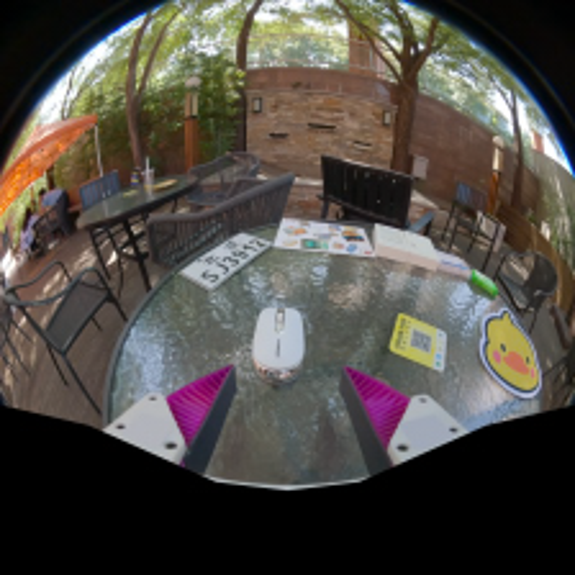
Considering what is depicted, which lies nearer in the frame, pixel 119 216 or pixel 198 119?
pixel 119 216

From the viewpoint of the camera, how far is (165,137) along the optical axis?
9.035 ft

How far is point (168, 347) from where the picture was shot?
0.799ft

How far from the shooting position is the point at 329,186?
1049mm

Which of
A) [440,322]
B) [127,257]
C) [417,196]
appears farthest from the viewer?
[417,196]

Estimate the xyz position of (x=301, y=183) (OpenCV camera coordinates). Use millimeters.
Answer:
(134, -1014, 2044)

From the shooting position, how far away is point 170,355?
236mm

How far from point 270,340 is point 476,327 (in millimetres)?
356

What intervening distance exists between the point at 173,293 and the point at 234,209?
1.325 ft

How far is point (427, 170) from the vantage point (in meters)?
3.387

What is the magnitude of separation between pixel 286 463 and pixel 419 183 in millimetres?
4864

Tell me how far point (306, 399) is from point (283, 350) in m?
0.058

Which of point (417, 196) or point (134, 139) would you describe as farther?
point (134, 139)

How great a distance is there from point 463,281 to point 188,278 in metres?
0.567

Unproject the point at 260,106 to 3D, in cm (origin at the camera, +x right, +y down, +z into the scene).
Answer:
(-46.9, -308.6, 288.0)

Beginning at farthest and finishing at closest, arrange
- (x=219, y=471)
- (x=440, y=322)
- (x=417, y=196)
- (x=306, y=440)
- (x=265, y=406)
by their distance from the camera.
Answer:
(x=417, y=196)
(x=440, y=322)
(x=265, y=406)
(x=306, y=440)
(x=219, y=471)

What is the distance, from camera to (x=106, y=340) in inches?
41.14

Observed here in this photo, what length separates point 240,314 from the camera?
29.9 cm

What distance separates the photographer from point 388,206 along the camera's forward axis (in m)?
0.867

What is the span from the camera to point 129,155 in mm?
2747

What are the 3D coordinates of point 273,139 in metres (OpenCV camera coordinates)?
(-0.252, -2.540, 3.278)

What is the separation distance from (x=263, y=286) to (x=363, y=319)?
15.9cm

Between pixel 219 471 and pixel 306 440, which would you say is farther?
pixel 306 440
